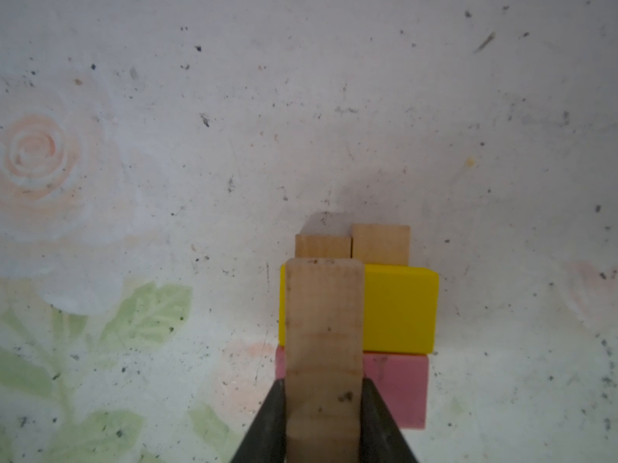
how far away is the tower near (400, 309) from the camera in this shot
Answer in a sentence.
The tower near (400, 309) lies at roughly 9.5 cm from the camera.
Please tell me the depth of the spot at (461, 54) as seen from the camera. Answer in a sentence.
The distance between the lens and the spot at (461, 54) is 11.9 cm.
What's the z-distance of the tan brick near (324, 313) from the camera? Answer in a sentence.
The estimated depth of the tan brick near (324, 313) from the camera is 7.8 cm.
Distance of the spot at (345, 196) from the lens? Answer in a sentence.
The estimated depth of the spot at (345, 196) from the camera is 12.5 cm.
I want to know how far the spot at (288, 357) is from the camera. Answer in a sentence.
In this image, the depth of the spot at (288, 357) is roughly 8.0 cm.
Find the depth of the spot at (230, 114). Answer in a sentence.
The depth of the spot at (230, 114) is 12.9 cm.
From the camera, how far is the spot at (370, 364)? Answer in a sentence.
The spot at (370, 364) lies at roughly 9.7 cm from the camera.
the camera and the spot at (97, 15) less than 26 cm apart?
yes
